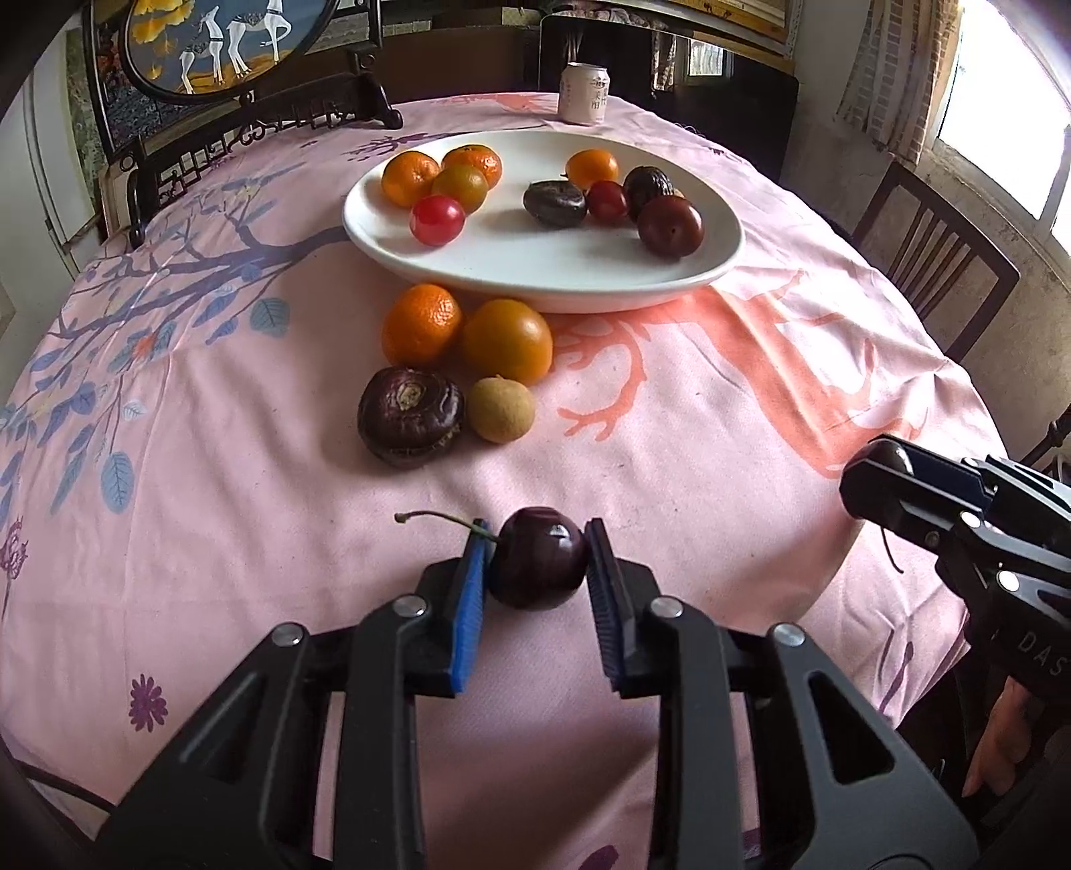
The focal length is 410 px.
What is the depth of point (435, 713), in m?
0.097
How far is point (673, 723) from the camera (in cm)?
4.9
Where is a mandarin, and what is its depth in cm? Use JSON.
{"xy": [421, 324], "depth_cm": 15.0}
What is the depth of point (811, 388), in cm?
18.5
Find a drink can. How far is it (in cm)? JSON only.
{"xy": [583, 92], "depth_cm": 40.2}
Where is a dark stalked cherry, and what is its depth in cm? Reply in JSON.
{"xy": [539, 569], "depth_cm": 10.3}
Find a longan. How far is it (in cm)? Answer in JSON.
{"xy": [501, 408], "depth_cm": 14.4}
